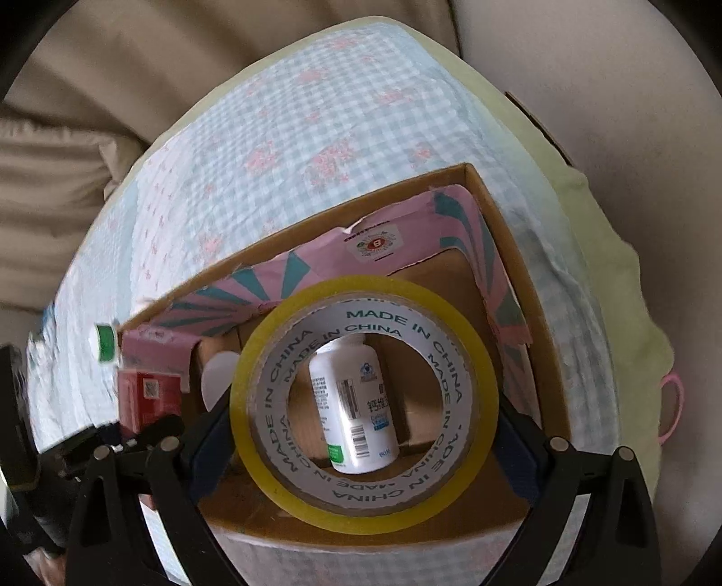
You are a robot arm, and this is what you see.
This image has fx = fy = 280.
For the spot at (451, 460) and the spot at (506, 304), which is farther from the camera? The spot at (506, 304)
130 mm — is the spot at (451, 253) closer than that to the camera? Reply YES or NO. NO
From the camera, how far is the spot at (577, 373)? Around 160 mm
Range to the spot at (170, 394)? Around 224 mm
What's the straight distance from the spot at (451, 253) over to the spot at (220, 203)? Around 277 mm
Would you say the spot at (388, 115) is behind the spot at (220, 203), depth-wise, from the camera's view? Reply YES or NO. NO
Now find how far the spot at (506, 304) is from the spot at (577, 373). Around 115 mm
Could you work out the distance between the spot at (170, 394) and the spot at (451, 460)? Around 271 mm
